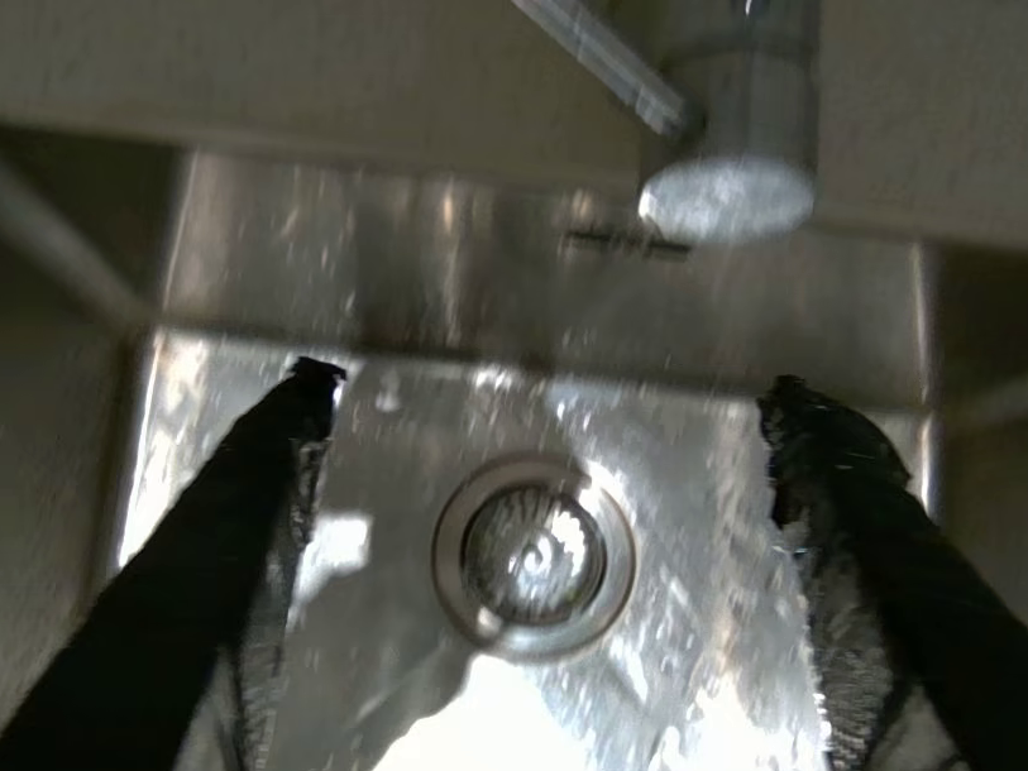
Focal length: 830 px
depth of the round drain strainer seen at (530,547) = 45.8 centimeters.
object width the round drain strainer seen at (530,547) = 10.9 centimeters.
